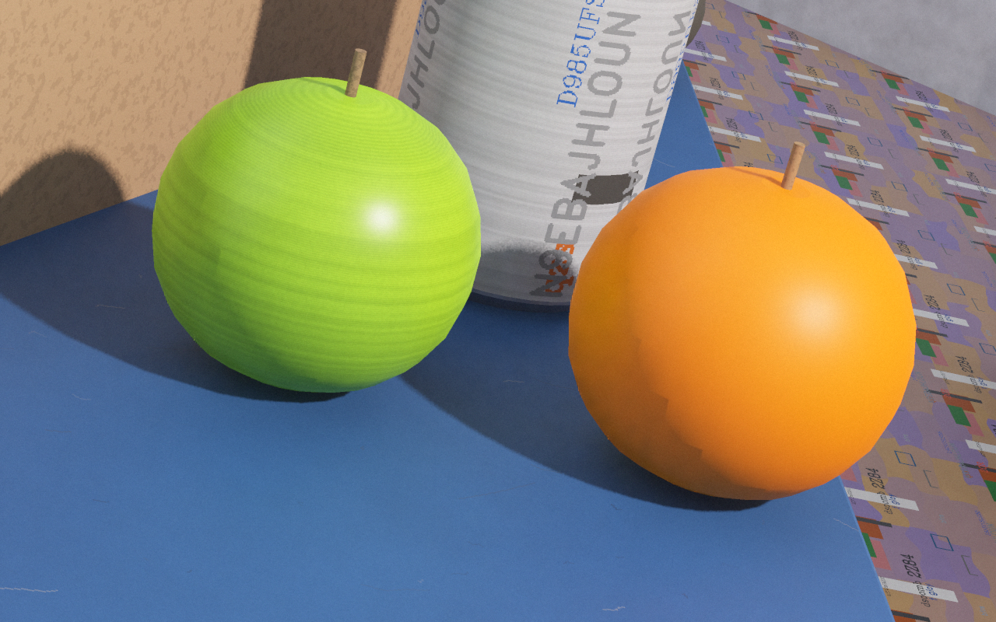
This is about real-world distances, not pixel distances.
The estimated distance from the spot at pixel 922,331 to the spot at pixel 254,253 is 282 centimeters.
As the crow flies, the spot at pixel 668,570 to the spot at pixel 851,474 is 232 centimeters.
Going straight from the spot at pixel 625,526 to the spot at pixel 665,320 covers 5 centimeters.
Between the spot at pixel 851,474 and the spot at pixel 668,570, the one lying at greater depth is the spot at pixel 851,474.
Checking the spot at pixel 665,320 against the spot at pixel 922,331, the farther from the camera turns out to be the spot at pixel 922,331.
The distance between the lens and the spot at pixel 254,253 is 52 centimeters.
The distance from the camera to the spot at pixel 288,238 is 52 centimeters.
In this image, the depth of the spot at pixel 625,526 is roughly 53 centimeters.
